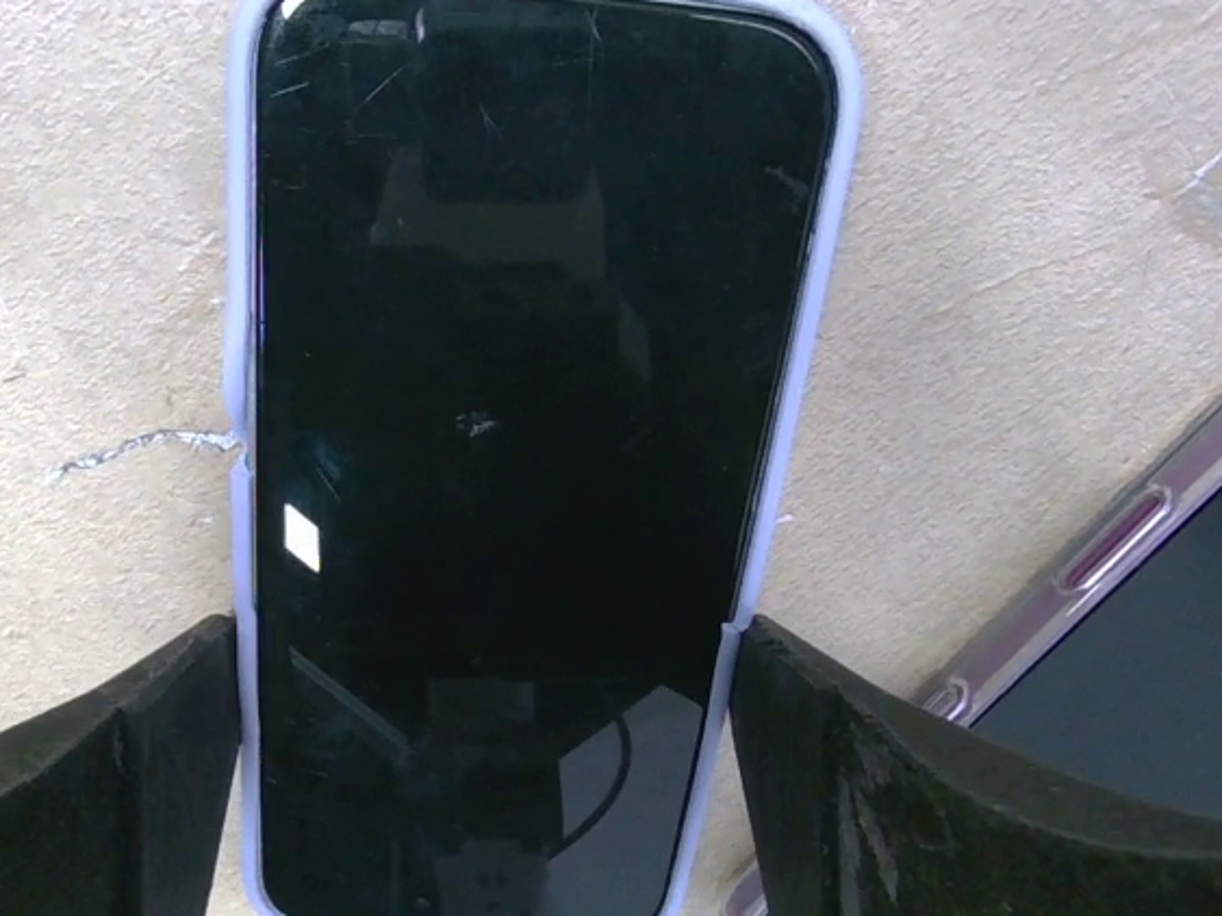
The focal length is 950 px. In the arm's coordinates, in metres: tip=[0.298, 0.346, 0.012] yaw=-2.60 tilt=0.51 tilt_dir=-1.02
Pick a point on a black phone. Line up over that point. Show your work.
Black phone: pixel (539, 174)
Going straight down, the gripper lands at: (487, 632)
Offset right in the image ≈ 0.007 m
Offset up in the image ≈ 0.068 m
Image right, in the arm's axes = (cos(yaw), sin(yaw)) = (cos(-2.60), sin(-2.60)) = (-0.857, -0.516)
Image up, in the arm's axes = (-sin(yaw), cos(yaw)) = (0.516, -0.857)
Move = offset right * image right + offset up * image up = 0.007 * (-0.857, -0.516) + 0.068 * (0.516, -0.857) = (0.029, -0.062) m
New position = tip + move = (0.298, 0.346) + (0.029, -0.062) = (0.327, 0.284) m
Length of the move = sqrt(0.029^2 + (-0.062)^2) = 0.068 m
Lined up already (within 0.02 m)? 0.068 >= 0.02, so no
